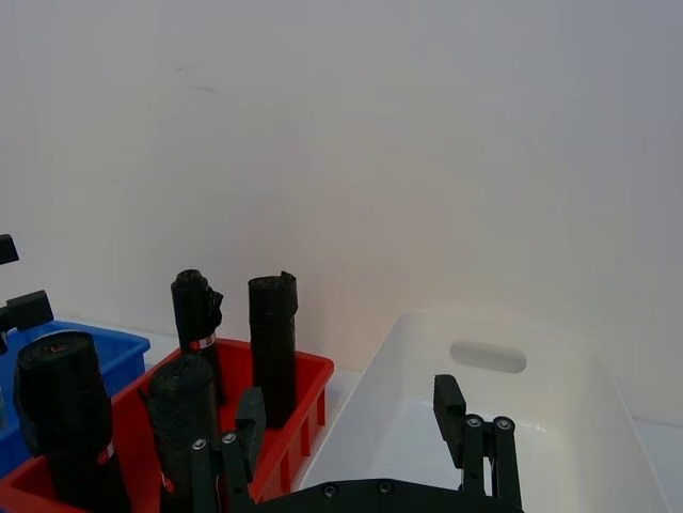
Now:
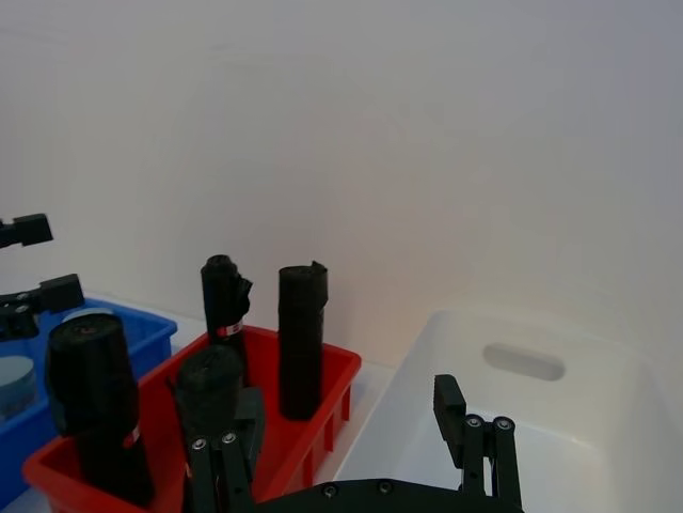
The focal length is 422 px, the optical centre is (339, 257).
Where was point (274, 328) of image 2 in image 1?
[247, 339]
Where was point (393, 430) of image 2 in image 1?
[365, 429]
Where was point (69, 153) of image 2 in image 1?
[32, 174]
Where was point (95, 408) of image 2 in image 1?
[68, 426]
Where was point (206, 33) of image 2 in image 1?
[168, 54]
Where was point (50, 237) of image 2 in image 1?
[16, 258]
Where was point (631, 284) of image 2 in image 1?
[581, 278]
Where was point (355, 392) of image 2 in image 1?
[328, 397]
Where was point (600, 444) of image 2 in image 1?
[561, 430]
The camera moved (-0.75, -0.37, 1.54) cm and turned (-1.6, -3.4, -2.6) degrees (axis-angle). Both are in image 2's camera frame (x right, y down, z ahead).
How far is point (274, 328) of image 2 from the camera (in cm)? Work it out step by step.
In image 1: (247, 339)
Lens distortion: small
Corrected for the turn = (247, 339) rotated by (1.6, 3.4, 2.6) degrees = (270, 322)
Parallax in y = 322 - 328 = -6 px, too small to triangulate
Estimated depth ≈ 59.3 cm
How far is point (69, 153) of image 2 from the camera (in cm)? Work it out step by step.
In image 1: (32, 174)
Lens distortion: small
Corrected for the turn = (32, 174) rotated by (1.6, 3.4, 2.6) degrees = (71, 152)
Parallax in x = 71 - 69 = 2 px, too small to triangulate
Estimated depth ≈ 63.7 cm
